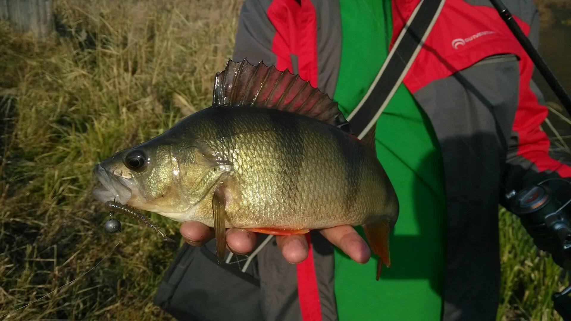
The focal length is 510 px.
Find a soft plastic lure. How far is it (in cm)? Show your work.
Position in the image: (134, 216)
Opposite edges: (105, 204), (173, 240)
Size in pixels = sqrt((173 - 105)^2 + (240 - 204)^2) = 77 px
Real size ≈ 5.6 cm
Depth = focal length * real size / size in pixels = 510 * 5.6 / 77 = 37.1 cm
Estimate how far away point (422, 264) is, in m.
0.48
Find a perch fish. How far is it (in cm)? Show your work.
Position in the image: (260, 165)
Opposite edges: (104, 160), (385, 174)
Size in pixels = sqrt((385 - 104)^2 + (174 - 160)^2) = 281 px
Real size ≈ 20.4 cm
Depth = focal length * real size / size in pixels = 510 * 20.4 / 281 = 37.0 cm
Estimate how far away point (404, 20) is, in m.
0.50
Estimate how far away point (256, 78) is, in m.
0.38
